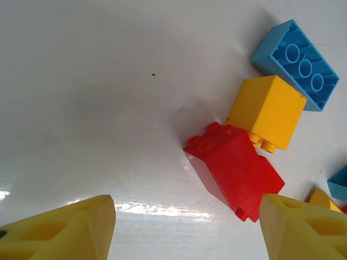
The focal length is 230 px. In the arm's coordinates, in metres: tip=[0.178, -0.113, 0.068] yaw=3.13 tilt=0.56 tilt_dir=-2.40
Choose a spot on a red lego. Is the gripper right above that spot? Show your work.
Red lego: at (234, 168)
Where the gripper would land: (150, 171)
Offset right in the image ≈ 0.041 m
Offset up in the image ≈ 0.004 m
Image right, in the arm's axes = (cos(yaw), sin(yaw)) = (cos(3.13), sin(3.13)) = (-1.000, 0.012)
Image up, in the arm's axes = (-sin(yaw), cos(yaw)) = (-0.012, -1.000)
Move = offset right × image right + offset up × image up = 0.041 × (-1.000, 0.012) + 0.004 × (-0.012, -1.000) = (-0.041, -0.004) m
Target = tip + move = (0.178, -0.113) + (-0.041, -0.004) = (0.137, -0.117) m
Length of the move = √((-0.041)² + (-0.004)²) = 0.041 m
Lined up (within 0.02 m)? 0.041 ≥ 0.02, so no
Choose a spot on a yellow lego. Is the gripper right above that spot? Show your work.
Yellow lego: at (267, 111)
Where the gripper would land: (150, 171)
Offset right in the image ≈ 0.066 m
Offset up in the image ≈ 0.038 m
Image right, in the arm's axes = (cos(yaw), sin(yaw)) = (cos(3.13), sin(3.13)) = (-1.000, 0.012)
Image up, in the arm's axes = (-sin(yaw), cos(yaw)) = (-0.012, -1.000)
Move = offset right × image right + offset up × image up = 0.066 × (-1.000, 0.012) + 0.038 × (-0.012, -1.000) = (-0.066, -0.037) m
Target = tip + move = (0.178, -0.113) + (-0.066, -0.037) = (0.112, -0.150) m
Length of the move = √((-0.066)² + (-0.037)²) = 0.076 m
Lined up (within 0.02 m)? 0.076 ≥ 0.02, so no
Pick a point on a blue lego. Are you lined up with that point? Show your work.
Blue lego: at (297, 63)
Where the gripper would land: (150, 171)
Offset right in the image ≈ 0.101 m
Offset up in the image ≈ 0.071 m
Image right, in the arm's axes = (cos(yaw), sin(yaw)) = (cos(3.13), sin(3.13)) = (-1.000, 0.012)
Image up, in the arm's axes = (-sin(yaw), cos(yaw)) = (-0.012, -1.000)
Move = offset right × image right + offset up × image up = 0.101 × (-1.000, 0.012) + 0.071 × (-0.012, -1.000) = (-0.102, -0.070) m
Target = tip + move = (0.178, -0.113) + (-0.102, -0.070) = (0.076, -0.183) m
Length of the move = √((-0.102)² + (-0.070)²) = 0.124 m
Lined up (within 0.02 m)? 0.124 ≥ 0.02, so no
